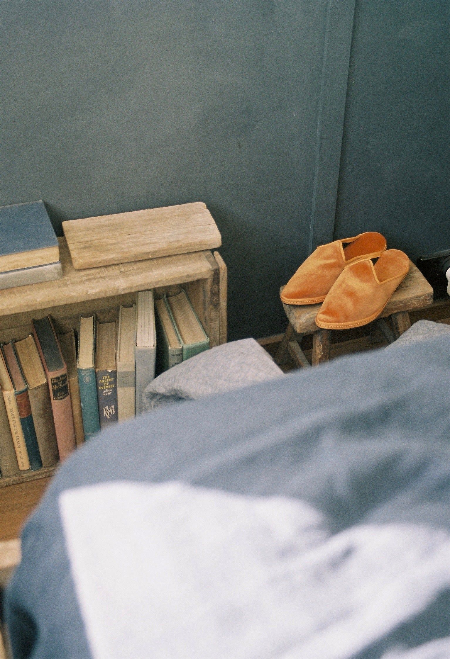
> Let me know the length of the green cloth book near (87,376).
Best guess, 0.6 ft.
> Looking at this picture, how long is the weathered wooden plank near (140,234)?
I'd say 0.8 ft.
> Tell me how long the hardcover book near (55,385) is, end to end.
Roughly 0.7 ft at its longest.
